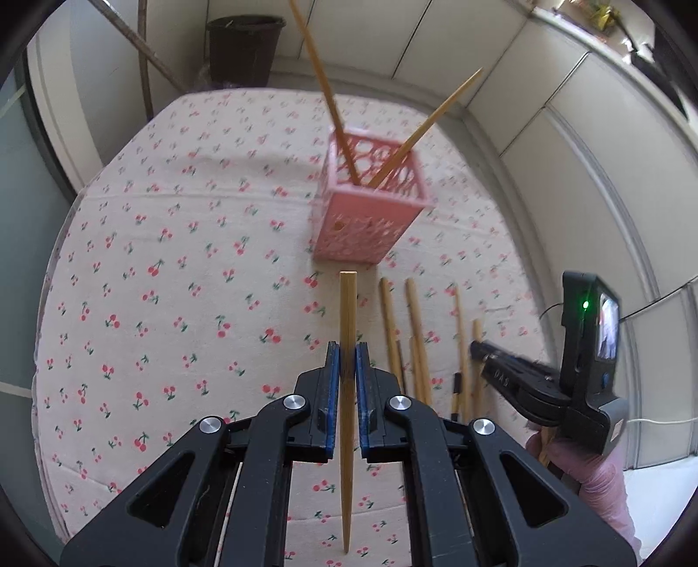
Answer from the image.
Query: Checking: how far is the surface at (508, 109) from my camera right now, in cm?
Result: Roughly 75.6 centimeters from the viewpoint.
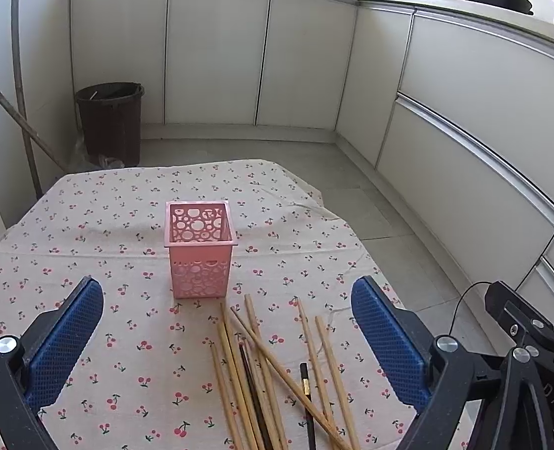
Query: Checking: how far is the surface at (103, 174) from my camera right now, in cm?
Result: Roughly 53.6 centimeters from the viewpoint.
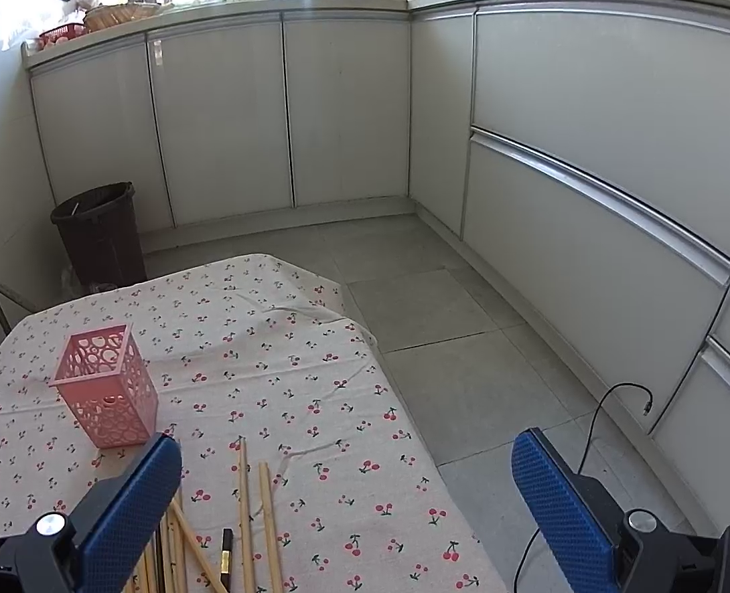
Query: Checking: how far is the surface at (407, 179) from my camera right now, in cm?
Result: Roughly 139.2 centimeters from the viewpoint.
